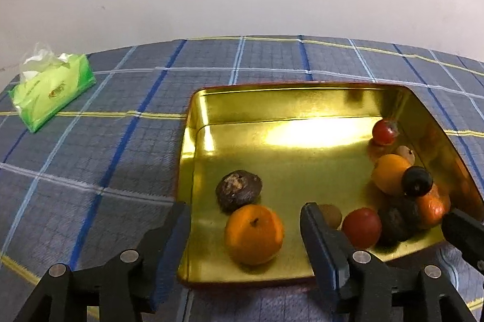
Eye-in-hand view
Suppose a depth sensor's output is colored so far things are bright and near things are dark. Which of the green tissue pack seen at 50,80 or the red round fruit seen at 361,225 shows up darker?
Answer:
the red round fruit
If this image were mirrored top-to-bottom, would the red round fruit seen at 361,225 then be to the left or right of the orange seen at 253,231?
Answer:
right
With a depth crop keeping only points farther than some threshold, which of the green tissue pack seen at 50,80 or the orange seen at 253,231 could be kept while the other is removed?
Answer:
the green tissue pack
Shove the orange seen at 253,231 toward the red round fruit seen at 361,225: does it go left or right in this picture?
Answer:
right
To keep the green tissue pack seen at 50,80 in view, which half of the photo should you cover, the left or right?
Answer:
right
